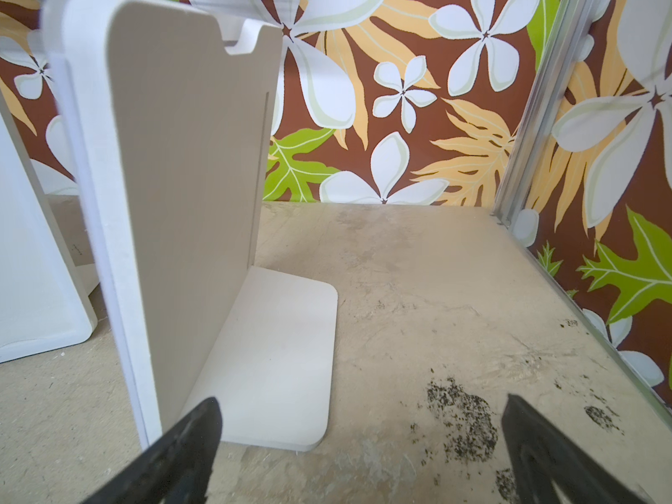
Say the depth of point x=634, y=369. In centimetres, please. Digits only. 28.2
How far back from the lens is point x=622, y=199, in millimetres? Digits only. 295
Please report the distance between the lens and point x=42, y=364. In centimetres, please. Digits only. 24.4
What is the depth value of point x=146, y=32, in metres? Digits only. 0.075
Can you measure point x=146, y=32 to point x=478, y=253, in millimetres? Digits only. 381
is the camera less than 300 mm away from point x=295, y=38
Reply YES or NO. NO
